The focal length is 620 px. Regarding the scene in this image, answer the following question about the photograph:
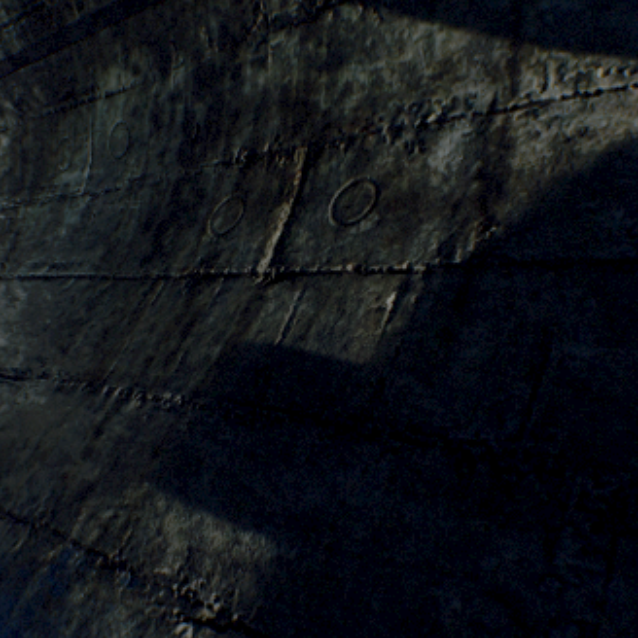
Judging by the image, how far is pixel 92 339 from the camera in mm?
1599

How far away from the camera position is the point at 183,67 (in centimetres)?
180

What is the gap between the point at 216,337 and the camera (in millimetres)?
1335

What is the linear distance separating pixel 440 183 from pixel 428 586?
2.45ft

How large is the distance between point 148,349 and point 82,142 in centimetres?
104

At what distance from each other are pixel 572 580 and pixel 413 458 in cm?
27

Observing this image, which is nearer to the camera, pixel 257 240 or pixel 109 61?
pixel 257 240

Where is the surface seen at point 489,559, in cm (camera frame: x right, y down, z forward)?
(21, 30, 77)

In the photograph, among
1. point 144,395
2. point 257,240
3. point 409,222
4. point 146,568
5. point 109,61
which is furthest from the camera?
point 109,61

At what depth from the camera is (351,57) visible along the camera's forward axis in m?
1.44

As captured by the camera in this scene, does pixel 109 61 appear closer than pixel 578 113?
No

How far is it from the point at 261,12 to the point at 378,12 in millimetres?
353

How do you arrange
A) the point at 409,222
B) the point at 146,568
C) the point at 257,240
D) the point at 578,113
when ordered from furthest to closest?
the point at 257,240, the point at 409,222, the point at 578,113, the point at 146,568

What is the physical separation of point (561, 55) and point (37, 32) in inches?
71.4

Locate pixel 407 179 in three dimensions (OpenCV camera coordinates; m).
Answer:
(0.17, -0.28, 1.27)

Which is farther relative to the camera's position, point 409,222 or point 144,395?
point 144,395

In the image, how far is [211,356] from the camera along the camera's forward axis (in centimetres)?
131

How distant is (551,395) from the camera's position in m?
0.87

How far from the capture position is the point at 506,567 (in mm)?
751

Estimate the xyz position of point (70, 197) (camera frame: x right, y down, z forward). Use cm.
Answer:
(-85, -41, 211)

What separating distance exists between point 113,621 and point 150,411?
43 cm

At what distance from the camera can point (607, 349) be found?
2.86 feet

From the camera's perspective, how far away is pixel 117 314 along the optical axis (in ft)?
5.28
